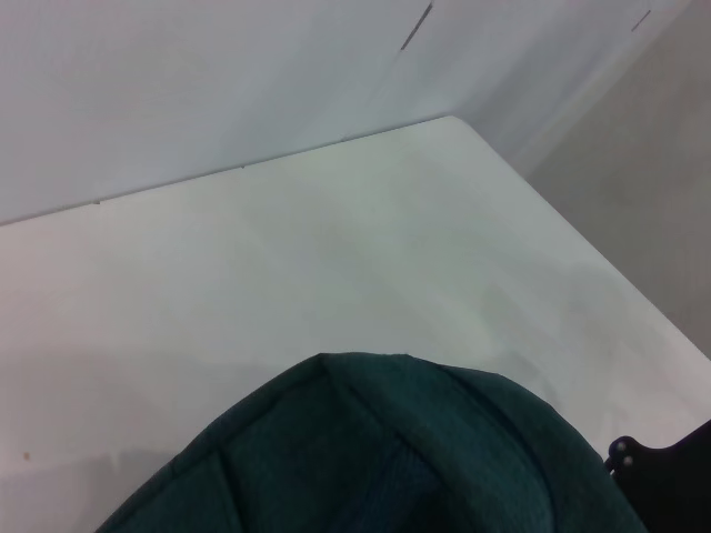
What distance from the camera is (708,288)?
1.470 m

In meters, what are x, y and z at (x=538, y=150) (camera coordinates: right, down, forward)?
(0.391, -0.247, 1.403)

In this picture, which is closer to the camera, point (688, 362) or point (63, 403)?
point (63, 403)

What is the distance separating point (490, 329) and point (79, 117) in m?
0.358

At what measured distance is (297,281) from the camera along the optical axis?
0.478 metres

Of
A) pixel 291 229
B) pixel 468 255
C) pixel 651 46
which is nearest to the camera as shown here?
pixel 291 229

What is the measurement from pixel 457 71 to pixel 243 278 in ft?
1.170

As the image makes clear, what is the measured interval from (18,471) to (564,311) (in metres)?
0.491

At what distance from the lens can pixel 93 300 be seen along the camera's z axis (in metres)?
0.382

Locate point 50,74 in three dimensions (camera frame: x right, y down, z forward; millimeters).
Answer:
(-136, -89, 312)

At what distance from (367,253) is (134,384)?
9.12 inches

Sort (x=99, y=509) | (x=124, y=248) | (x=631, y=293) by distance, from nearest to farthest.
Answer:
(x=99, y=509) < (x=124, y=248) < (x=631, y=293)

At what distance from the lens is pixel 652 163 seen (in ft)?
4.662

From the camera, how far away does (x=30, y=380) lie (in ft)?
1.099

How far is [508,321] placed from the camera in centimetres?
58.5

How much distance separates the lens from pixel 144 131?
0.396 meters

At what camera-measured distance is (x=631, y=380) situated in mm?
627

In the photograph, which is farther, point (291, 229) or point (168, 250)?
point (291, 229)

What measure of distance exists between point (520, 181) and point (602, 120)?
775mm

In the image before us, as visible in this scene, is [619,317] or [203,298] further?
[619,317]

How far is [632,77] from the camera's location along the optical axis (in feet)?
4.505

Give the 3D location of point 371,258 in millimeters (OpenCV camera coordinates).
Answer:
(18, -9, 540)

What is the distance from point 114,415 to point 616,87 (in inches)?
51.96
